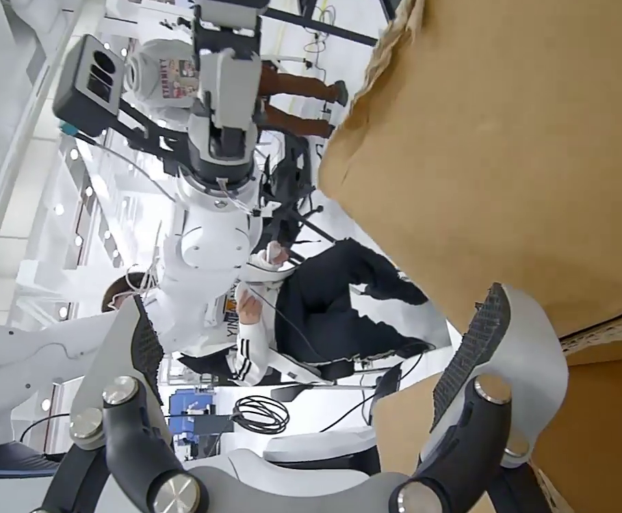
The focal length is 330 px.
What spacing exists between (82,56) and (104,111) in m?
0.042

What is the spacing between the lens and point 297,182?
8.674 ft

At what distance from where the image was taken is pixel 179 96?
7.159 ft

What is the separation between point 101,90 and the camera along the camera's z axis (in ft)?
0.783

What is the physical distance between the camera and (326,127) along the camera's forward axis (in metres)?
2.426

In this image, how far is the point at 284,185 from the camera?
8.702 feet

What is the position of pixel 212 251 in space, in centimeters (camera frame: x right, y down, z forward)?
(-11.6, -0.3, 36.6)

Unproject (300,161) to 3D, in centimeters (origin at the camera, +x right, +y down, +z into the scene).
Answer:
(-12.8, -76.2, 275.8)

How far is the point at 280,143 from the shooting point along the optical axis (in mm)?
2941

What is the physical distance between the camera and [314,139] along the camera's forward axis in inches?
106.38

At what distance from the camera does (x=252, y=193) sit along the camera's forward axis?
33.1cm

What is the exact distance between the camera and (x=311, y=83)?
7.736ft

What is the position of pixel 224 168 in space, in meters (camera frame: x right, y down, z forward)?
(-0.077, -0.072, 0.281)
